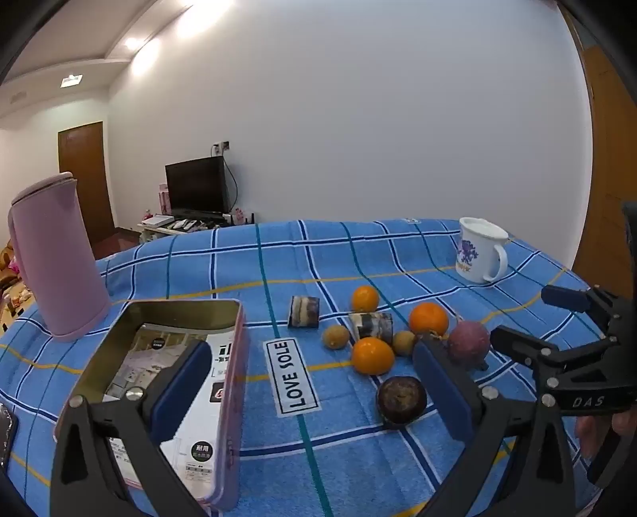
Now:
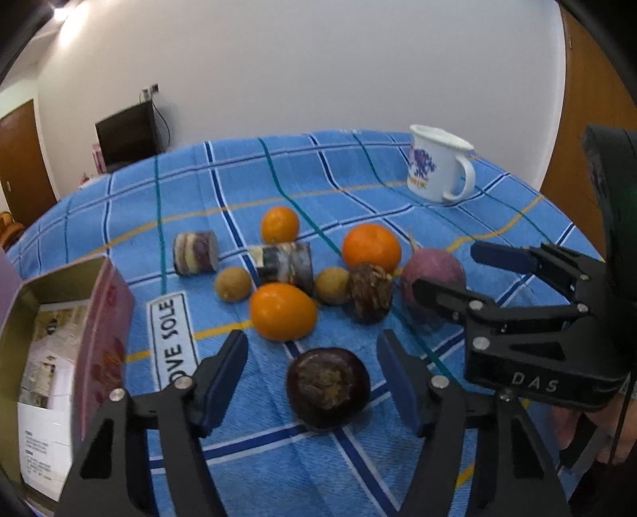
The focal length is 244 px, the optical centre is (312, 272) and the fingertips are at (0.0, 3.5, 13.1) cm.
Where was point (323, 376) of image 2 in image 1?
[401, 390]
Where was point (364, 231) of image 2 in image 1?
[425, 308]
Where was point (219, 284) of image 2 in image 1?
[328, 336]
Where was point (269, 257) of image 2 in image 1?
[366, 320]
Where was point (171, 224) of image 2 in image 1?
[275, 285]
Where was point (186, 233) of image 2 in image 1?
[301, 296]
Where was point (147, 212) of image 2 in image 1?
[252, 271]
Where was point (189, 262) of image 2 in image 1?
[302, 317]
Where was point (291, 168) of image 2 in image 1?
[368, 252]
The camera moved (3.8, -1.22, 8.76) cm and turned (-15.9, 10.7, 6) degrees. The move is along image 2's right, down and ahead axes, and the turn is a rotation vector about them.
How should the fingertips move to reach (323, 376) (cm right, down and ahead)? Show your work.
Match in image 1: (401, 390)
Lens distortion: too large to triangulate
Depth by eye ≈ 10.7 cm
Right of the camera ≈ 0.5 cm
Down from the camera ≈ 4.9 cm
From the fingertips = (right, down, depth) − fingertips = (0.5, 4.9, 10.7) − (0.0, 3.5, 13.1) = (0.5, 1.4, -2.4) cm
If I closed now, would that point be between the fingertips? maybe
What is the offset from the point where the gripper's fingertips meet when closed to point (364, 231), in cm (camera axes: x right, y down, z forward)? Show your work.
Match in image 1: (425, 308)
Lens distortion: small
With the camera's turn undone = (425, 308) rotated by (15.9, -10.7, -6) degrees = (373, 231)
Shift in x = 373 − 364 = 9 px, too small to triangulate
Depth by eye ≈ 18.5 cm
Right of the camera ≈ 4.1 cm
Down from the camera ≈ -3.2 cm
From the fingertips = (right, down, depth) − fingertips = (4.1, -3.2, 18.5) − (0.0, 3.5, 13.1) = (4.1, -6.7, 5.4) cm
If I closed now, would that point be between the fingertips? no
